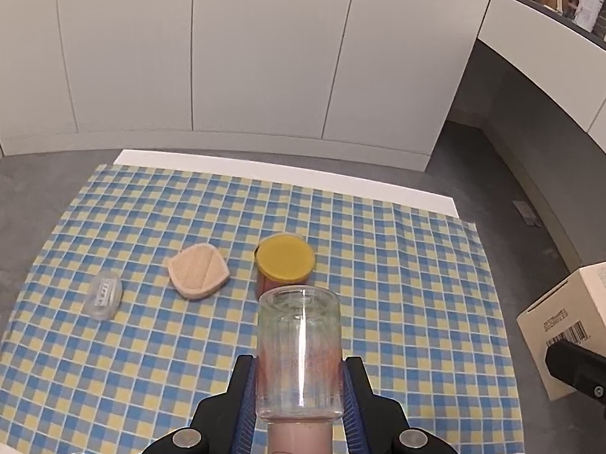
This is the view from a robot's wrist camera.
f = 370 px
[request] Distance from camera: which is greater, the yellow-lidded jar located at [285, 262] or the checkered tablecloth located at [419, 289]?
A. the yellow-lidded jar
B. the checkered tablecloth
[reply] B. the checkered tablecloth
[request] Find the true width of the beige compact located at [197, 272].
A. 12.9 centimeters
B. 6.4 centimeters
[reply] B. 6.4 centimeters
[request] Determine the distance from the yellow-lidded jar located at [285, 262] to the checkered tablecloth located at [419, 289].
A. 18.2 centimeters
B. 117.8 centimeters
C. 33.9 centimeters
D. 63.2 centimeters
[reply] A. 18.2 centimeters
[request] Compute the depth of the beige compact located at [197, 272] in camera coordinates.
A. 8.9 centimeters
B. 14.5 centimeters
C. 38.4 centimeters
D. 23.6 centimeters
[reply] C. 38.4 centimeters
